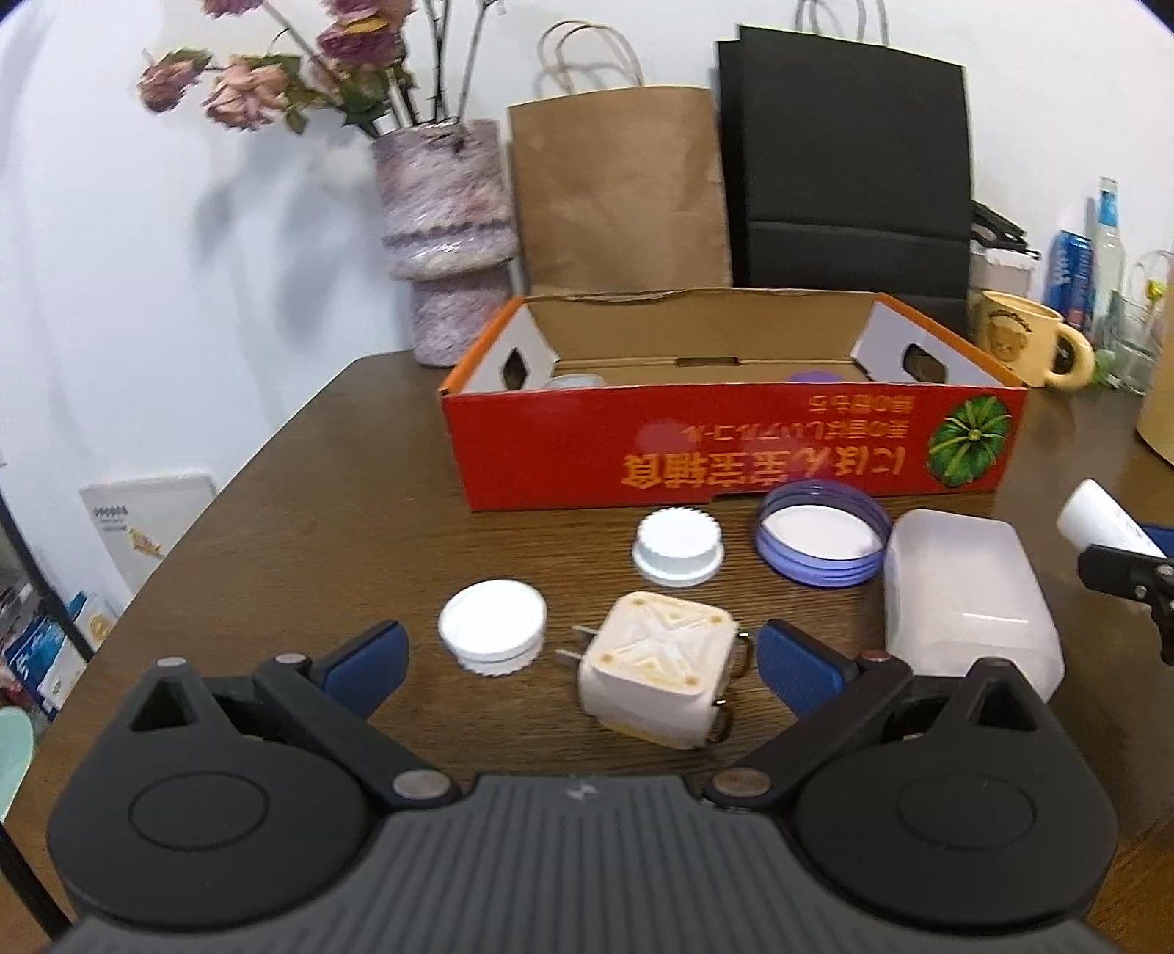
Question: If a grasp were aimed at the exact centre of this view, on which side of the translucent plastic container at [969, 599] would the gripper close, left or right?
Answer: Left

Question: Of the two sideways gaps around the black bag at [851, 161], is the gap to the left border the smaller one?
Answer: No

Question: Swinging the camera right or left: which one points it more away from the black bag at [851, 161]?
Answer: Left

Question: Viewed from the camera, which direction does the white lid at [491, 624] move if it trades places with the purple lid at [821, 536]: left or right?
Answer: Right

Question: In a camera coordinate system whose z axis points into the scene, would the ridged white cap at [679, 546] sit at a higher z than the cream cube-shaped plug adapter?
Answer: Yes

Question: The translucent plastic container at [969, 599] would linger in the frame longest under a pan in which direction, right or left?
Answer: Right

